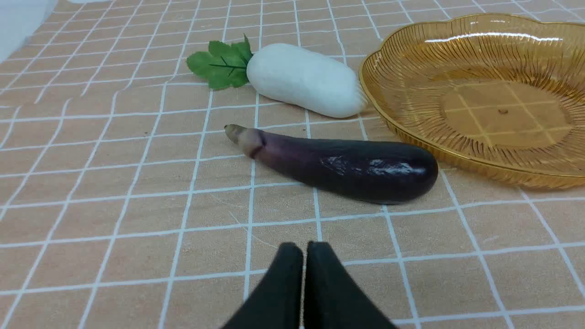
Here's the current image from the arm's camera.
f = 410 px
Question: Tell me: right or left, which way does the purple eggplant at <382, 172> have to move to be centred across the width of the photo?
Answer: Left

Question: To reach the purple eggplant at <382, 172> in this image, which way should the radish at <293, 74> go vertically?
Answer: Down

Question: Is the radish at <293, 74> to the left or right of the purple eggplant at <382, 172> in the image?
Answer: Left

